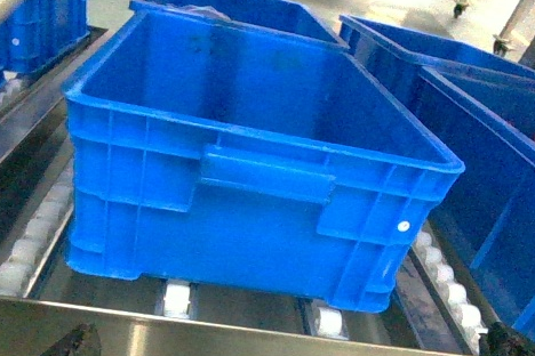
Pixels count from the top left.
How far would the fingers have to move in a straight line to touch the crate near 253,168 in metres? Answer: 0.242 m
